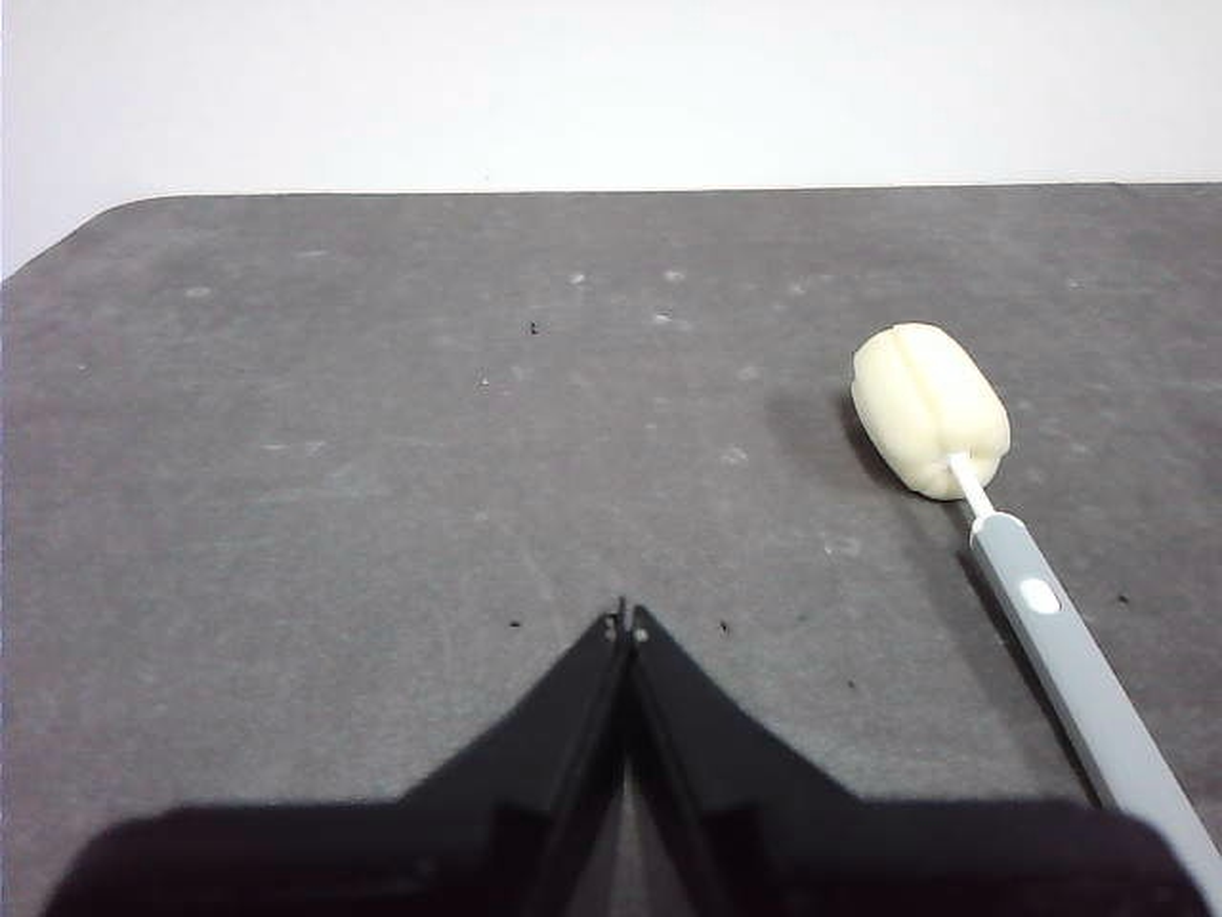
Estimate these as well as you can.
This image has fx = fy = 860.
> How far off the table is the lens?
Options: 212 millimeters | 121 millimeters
212 millimeters
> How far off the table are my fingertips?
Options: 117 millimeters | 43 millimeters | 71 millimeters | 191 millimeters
117 millimeters
